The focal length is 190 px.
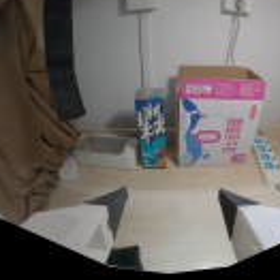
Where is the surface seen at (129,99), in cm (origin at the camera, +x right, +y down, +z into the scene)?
(-4.0, -14.3, 65.5)

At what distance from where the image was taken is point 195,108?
43.4cm

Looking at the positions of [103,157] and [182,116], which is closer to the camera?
[182,116]

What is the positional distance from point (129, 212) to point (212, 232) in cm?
21.0

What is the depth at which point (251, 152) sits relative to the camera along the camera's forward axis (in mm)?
552

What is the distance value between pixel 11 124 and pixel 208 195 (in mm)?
503

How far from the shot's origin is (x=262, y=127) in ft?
2.068

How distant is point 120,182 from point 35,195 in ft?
0.841

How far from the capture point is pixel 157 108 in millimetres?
445

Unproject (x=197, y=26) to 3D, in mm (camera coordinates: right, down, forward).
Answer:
(169, -342, 472)

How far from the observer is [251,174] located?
19.28 inches

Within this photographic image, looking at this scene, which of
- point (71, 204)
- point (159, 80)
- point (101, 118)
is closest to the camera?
point (71, 204)

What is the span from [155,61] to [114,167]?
36.5 centimetres

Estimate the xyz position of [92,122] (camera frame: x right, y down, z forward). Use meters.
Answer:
(-0.191, -0.063, 0.739)

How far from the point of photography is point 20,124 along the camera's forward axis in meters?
0.349

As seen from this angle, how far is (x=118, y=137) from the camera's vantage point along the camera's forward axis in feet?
2.022

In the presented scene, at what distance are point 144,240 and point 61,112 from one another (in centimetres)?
32.5

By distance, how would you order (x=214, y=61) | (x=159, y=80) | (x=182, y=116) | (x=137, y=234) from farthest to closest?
(x=159, y=80) > (x=214, y=61) > (x=182, y=116) > (x=137, y=234)

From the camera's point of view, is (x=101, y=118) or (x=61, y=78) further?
(x=101, y=118)

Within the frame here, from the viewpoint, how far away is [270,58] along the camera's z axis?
1.568 feet

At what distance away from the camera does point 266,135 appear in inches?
23.27

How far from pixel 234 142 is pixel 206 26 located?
362 millimetres
